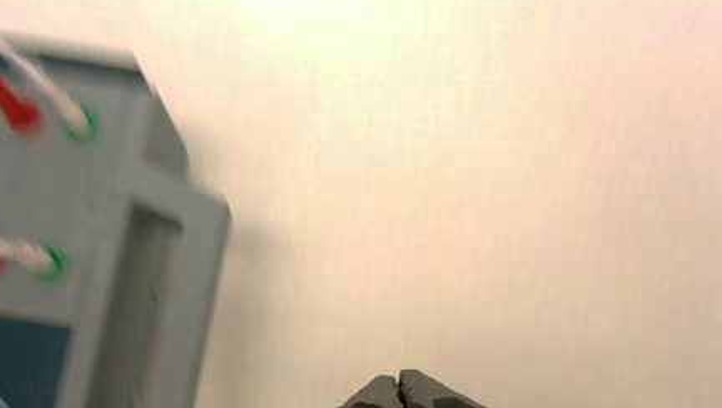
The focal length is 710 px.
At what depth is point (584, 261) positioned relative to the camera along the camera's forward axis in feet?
1.215

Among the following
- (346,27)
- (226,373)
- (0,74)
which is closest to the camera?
(0,74)

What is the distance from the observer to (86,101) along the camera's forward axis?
28.9 cm

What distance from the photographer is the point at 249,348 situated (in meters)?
0.349

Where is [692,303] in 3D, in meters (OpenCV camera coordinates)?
(0.172, 0.052, 0.366)

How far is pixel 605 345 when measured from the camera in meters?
0.357

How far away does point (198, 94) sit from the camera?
389mm

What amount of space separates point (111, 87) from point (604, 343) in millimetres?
262

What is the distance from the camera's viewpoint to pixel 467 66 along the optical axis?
1.316 feet

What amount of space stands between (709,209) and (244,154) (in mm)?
250

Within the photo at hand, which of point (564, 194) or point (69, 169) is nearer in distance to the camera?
point (69, 169)

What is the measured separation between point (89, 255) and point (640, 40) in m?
0.318

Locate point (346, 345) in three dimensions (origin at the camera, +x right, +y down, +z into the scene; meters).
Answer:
(-0.007, 0.071, 0.352)

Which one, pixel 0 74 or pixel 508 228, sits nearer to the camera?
pixel 0 74

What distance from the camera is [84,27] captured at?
399 mm

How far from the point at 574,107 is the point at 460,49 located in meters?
0.070

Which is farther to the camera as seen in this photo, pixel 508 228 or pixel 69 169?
pixel 508 228

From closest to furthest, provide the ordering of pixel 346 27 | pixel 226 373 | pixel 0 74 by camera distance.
1. pixel 0 74
2. pixel 226 373
3. pixel 346 27

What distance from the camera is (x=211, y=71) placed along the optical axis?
0.394 m

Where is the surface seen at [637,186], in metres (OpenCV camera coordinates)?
(0.148, -0.009, 0.384)

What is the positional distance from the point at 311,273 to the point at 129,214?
0.365 ft

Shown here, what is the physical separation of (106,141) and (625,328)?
26.4 centimetres

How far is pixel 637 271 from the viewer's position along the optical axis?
0.370m
